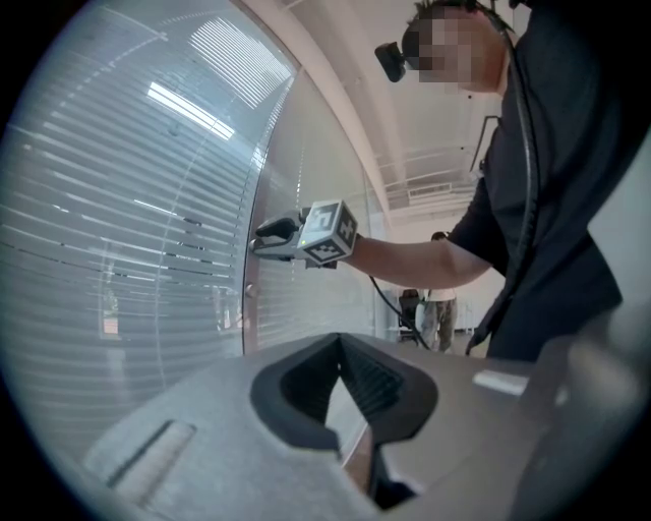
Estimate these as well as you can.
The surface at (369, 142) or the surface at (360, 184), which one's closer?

The surface at (360, 184)

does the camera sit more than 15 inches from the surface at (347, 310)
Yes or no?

Yes

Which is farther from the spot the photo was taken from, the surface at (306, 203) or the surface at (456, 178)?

The surface at (456, 178)

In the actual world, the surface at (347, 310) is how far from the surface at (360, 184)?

Approximately 41.3 inches

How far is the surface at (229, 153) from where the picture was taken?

Approximately 11.1 inches

